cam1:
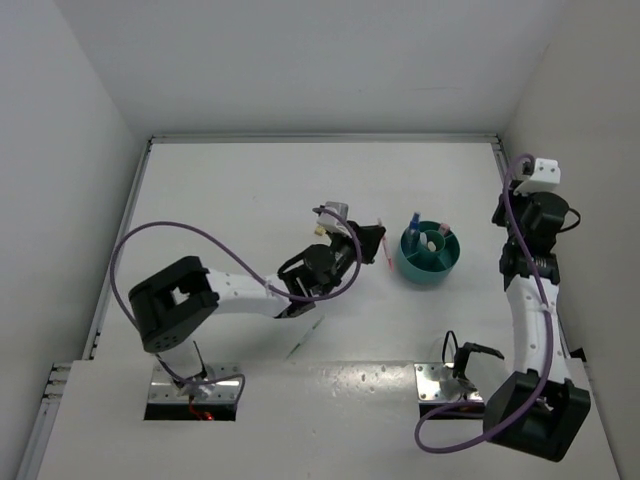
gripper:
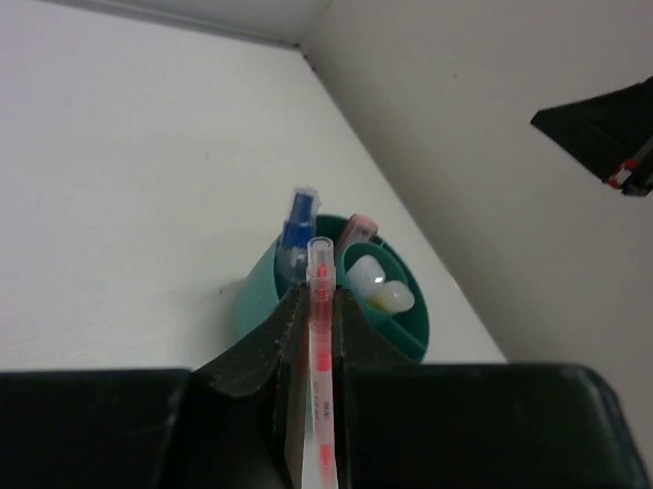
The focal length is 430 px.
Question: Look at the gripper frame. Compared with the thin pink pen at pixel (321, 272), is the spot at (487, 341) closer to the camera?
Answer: No.

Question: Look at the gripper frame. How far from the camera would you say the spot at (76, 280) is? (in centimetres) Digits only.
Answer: 32.4

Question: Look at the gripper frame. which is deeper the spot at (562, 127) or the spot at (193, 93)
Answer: spot at (193, 93)

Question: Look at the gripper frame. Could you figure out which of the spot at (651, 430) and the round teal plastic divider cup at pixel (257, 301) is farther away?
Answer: spot at (651, 430)

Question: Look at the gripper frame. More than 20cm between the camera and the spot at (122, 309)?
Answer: Yes.

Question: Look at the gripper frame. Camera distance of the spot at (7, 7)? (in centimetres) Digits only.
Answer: 43.4

